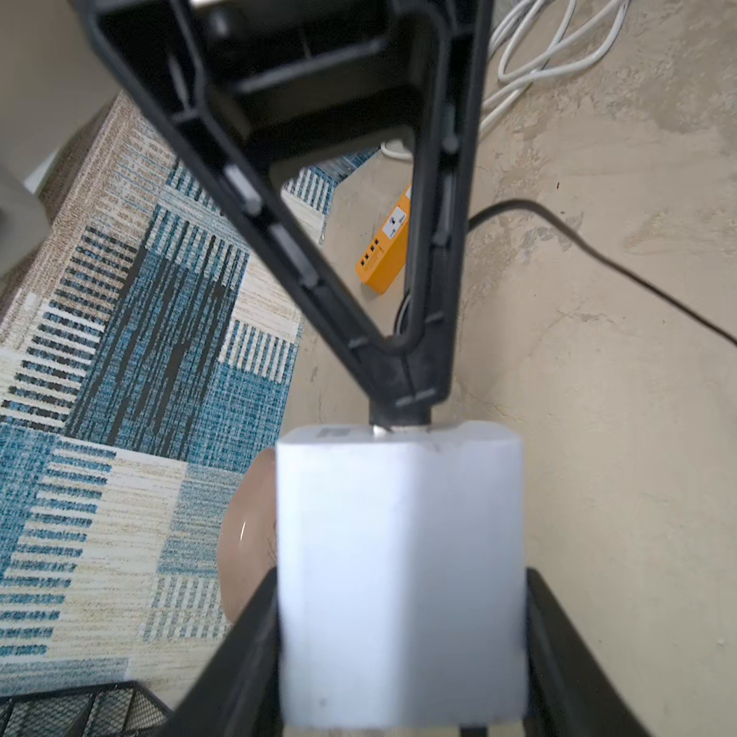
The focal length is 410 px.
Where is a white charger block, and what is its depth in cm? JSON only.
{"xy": [400, 543], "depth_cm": 7.5}
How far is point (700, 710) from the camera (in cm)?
19.8
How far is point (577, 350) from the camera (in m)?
0.31
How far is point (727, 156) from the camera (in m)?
0.28
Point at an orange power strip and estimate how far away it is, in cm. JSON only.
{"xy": [384, 259], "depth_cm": 50.7}
